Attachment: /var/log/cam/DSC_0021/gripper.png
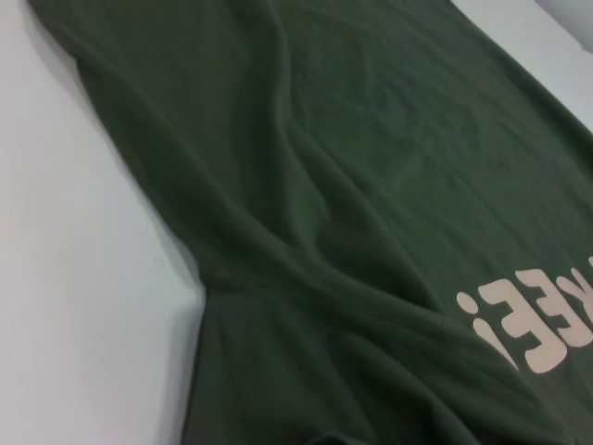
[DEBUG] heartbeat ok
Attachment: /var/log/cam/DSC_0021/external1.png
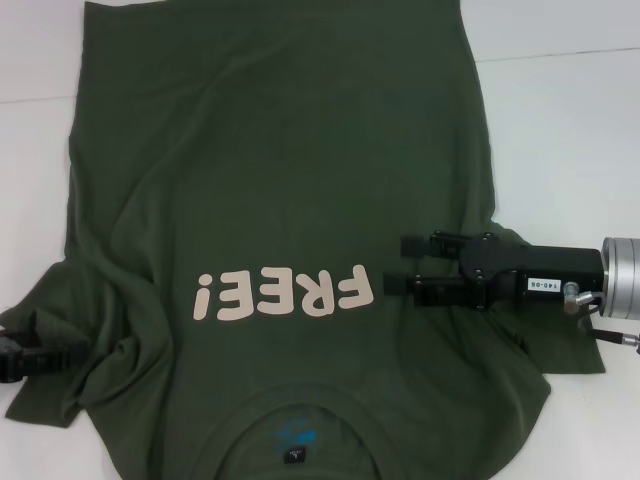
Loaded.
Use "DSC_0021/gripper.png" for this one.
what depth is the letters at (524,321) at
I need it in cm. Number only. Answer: 31.2
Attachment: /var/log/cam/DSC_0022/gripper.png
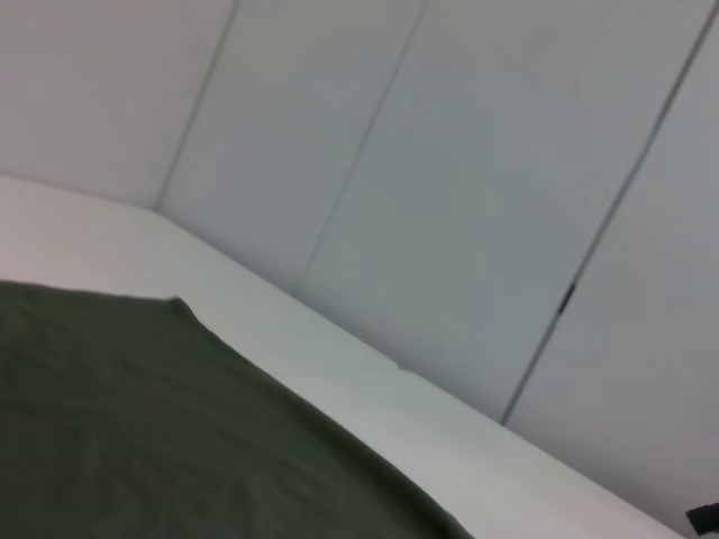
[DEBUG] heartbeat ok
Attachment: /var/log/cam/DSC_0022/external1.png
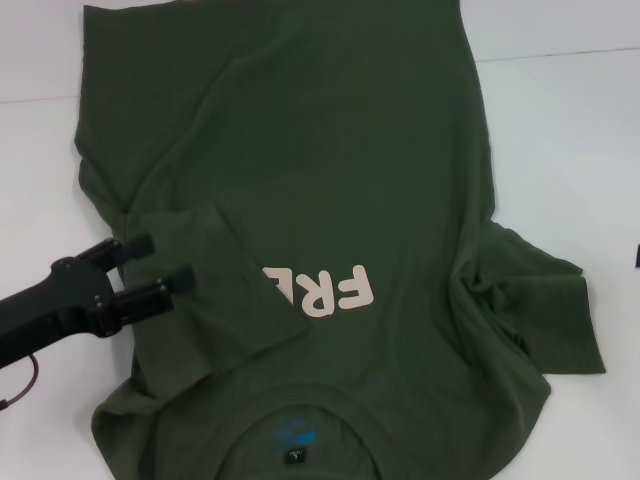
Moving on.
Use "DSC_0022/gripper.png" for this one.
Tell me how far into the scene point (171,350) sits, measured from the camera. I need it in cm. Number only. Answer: 62.2
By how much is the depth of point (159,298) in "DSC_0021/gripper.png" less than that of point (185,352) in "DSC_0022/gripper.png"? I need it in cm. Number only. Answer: 41.5
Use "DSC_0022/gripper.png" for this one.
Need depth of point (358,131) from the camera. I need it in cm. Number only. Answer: 106.3
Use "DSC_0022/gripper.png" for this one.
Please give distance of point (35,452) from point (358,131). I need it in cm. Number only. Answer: 77.1
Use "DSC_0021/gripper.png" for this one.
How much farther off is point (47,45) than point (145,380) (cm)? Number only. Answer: 9.1
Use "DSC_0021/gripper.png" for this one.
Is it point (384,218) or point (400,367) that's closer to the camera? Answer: point (400,367)
